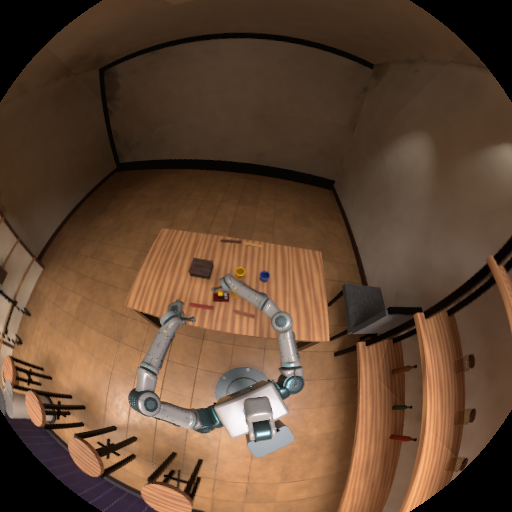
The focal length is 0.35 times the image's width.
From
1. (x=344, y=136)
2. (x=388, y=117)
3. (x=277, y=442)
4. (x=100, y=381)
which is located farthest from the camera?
(x=344, y=136)

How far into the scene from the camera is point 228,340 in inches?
66.59

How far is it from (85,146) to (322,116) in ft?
18.325

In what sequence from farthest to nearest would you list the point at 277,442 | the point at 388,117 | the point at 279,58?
the point at 279,58, the point at 388,117, the point at 277,442

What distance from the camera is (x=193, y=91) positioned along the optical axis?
105.51 inches

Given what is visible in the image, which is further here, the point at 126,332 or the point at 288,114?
the point at 288,114

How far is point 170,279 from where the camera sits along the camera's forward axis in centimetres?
123.4

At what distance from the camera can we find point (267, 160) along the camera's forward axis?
13.369 ft

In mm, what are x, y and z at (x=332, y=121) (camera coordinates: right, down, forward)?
(1727, -3037, 3007)

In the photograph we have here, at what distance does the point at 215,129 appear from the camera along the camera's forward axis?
3490 mm

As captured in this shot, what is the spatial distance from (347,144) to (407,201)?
2.828m

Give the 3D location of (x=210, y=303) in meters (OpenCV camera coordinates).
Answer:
(-0.309, 0.322, 1.166)

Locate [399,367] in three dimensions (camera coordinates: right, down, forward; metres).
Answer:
(1.232, 0.957, 0.979)

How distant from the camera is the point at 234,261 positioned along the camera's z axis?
55.09 inches

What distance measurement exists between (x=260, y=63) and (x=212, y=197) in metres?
3.144

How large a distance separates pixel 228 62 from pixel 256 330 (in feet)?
15.300

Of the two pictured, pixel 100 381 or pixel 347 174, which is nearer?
pixel 100 381

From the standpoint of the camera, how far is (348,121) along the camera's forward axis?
2906 millimetres

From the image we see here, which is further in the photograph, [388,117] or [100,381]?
[388,117]

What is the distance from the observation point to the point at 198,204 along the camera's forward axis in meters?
2.943

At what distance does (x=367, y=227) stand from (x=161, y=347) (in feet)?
9.329

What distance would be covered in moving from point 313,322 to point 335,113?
13.867ft

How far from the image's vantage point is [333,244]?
2.702 meters
